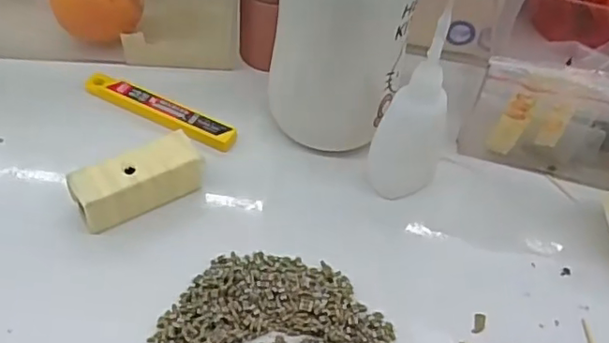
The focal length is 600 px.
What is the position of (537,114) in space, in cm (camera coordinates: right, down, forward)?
(13.3, -3.2, 34.2)

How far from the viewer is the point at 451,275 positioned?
31.6cm

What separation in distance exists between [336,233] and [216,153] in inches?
3.49

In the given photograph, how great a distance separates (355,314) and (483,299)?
0.071 metres

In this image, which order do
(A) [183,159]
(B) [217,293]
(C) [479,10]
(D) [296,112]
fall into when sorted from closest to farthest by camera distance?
(B) [217,293], (A) [183,159], (D) [296,112], (C) [479,10]

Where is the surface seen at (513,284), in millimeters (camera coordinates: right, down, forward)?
(111, 60, 318)

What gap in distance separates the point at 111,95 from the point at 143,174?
0.288ft

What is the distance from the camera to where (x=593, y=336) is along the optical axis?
0.301 meters

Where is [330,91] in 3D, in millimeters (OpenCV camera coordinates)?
(15, -45, 339)

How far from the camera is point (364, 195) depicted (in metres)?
0.347

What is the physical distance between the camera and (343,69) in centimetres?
32.6

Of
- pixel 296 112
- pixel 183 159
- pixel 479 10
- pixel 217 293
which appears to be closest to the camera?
pixel 217 293

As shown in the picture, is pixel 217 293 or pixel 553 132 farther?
pixel 553 132

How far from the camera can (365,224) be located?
0.334m

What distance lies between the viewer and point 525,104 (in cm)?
34.0

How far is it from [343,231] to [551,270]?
114 mm

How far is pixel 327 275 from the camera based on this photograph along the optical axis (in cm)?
30.5

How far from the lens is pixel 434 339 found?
29.0cm

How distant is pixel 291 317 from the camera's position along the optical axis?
0.284 meters

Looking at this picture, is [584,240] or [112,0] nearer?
[584,240]

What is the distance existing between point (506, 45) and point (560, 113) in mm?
96

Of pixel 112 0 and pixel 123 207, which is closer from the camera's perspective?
pixel 123 207

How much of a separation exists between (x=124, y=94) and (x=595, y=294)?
0.967 feet
